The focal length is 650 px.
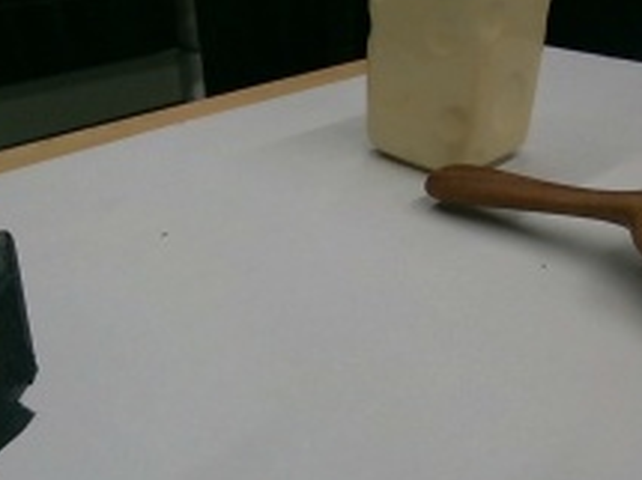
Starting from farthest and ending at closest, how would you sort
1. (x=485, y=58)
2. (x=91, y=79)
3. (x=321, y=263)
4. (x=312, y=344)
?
1. (x=91, y=79)
2. (x=485, y=58)
3. (x=321, y=263)
4. (x=312, y=344)

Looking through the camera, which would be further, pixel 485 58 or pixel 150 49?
pixel 150 49

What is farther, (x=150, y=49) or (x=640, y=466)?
(x=150, y=49)

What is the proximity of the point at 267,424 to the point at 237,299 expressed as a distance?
0.253ft

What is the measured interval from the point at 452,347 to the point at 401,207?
0.124 metres

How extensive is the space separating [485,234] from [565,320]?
7.6 cm

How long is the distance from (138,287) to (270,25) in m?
2.084

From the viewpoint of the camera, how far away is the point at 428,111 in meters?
0.375

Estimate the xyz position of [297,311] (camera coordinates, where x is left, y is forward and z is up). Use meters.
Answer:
(0.010, 0.271, -0.030)

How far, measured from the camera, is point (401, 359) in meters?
0.243

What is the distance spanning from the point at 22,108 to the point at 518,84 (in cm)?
159.2

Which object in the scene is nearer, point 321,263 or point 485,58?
point 321,263

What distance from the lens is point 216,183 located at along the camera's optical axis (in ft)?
1.272

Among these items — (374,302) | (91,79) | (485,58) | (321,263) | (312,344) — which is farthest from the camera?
(91,79)

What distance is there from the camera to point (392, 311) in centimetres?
27.1

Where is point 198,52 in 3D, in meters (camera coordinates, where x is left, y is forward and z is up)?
(0.338, 1.804, 0.515)

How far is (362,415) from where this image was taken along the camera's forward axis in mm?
217

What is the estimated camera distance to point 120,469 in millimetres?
195

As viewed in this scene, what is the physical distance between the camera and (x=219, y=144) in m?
0.446

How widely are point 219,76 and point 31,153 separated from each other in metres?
1.454

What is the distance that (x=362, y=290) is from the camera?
285 millimetres

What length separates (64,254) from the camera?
1.027 feet

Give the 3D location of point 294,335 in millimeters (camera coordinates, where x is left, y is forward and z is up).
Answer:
(11, 256, -38)
